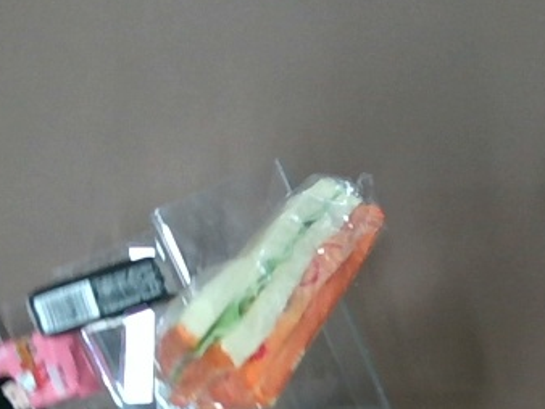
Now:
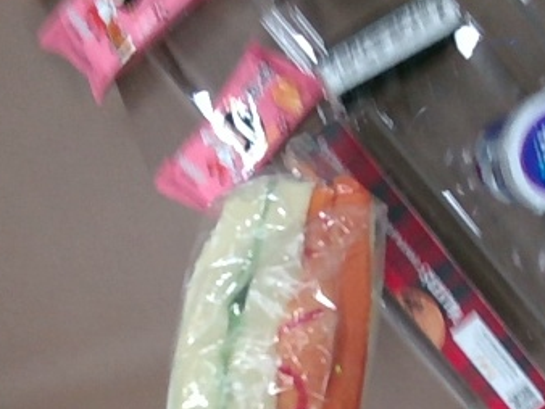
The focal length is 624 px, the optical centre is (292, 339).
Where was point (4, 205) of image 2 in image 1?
out of view
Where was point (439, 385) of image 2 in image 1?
out of view
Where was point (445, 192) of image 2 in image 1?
out of view
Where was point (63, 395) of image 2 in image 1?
out of view
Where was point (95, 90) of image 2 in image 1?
out of view
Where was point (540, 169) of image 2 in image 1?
out of view
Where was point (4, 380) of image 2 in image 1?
out of view
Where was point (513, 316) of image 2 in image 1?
out of view
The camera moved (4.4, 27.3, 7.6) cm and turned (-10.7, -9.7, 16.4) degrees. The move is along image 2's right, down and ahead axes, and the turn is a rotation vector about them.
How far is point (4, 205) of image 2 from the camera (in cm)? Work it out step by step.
In image 1: out of view, so can't triangulate
Estimated depth ≈ 49.7 cm
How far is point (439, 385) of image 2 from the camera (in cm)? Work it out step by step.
In image 1: out of view, so can't triangulate
Estimated depth ≈ 50.8 cm
